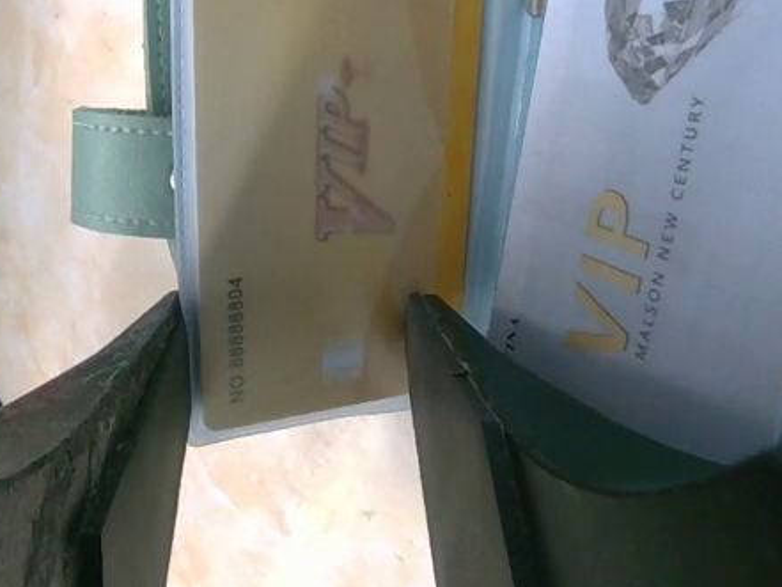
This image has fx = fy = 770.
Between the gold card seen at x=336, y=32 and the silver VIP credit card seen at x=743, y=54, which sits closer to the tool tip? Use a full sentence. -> Of the gold card seen at x=336, y=32 and the silver VIP credit card seen at x=743, y=54, the one the claw is nearest to is the gold card.
